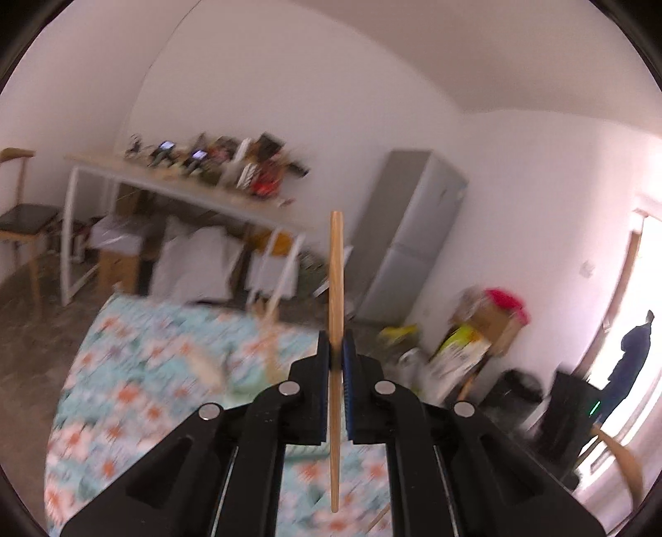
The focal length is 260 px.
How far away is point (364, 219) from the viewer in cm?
234.9

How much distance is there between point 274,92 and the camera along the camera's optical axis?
168.8cm

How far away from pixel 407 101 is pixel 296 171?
1.47 meters

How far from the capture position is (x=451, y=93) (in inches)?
82.35

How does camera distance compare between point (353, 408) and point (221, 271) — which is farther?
point (221, 271)

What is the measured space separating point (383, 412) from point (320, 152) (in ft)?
7.48

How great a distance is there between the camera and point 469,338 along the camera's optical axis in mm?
1445

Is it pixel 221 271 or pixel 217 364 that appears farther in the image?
pixel 221 271

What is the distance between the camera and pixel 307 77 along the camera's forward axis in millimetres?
1712

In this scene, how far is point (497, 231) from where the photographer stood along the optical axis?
1.77 meters

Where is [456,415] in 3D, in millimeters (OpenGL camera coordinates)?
(38, -41, -61)

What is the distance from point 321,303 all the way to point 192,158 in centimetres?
155.6

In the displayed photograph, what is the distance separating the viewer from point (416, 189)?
6.077 feet

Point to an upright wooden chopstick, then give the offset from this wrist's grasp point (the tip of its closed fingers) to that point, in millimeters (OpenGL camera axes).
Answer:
(336, 281), offset (3, 33, 24)

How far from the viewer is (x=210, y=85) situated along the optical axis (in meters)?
1.47

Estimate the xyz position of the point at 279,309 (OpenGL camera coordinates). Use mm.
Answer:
(-375, -226, -1806)

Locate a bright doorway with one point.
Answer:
(630, 300)

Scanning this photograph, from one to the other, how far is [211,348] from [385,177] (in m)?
2.21

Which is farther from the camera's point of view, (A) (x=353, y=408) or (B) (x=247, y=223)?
(B) (x=247, y=223)
